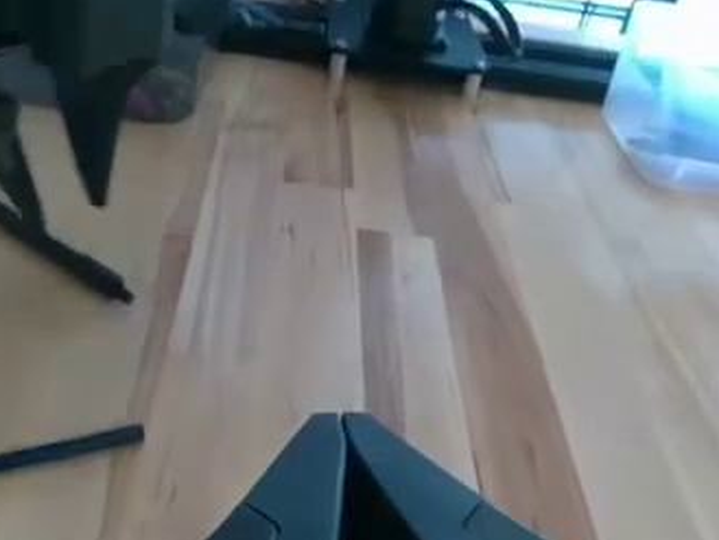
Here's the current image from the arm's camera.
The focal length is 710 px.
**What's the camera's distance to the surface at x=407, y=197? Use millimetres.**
443 mm

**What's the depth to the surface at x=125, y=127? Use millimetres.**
446 mm

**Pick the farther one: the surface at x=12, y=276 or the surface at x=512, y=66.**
the surface at x=512, y=66

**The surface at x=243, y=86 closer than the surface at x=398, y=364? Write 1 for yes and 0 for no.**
0

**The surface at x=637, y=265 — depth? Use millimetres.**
431 mm

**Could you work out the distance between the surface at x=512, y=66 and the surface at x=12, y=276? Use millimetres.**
427 mm

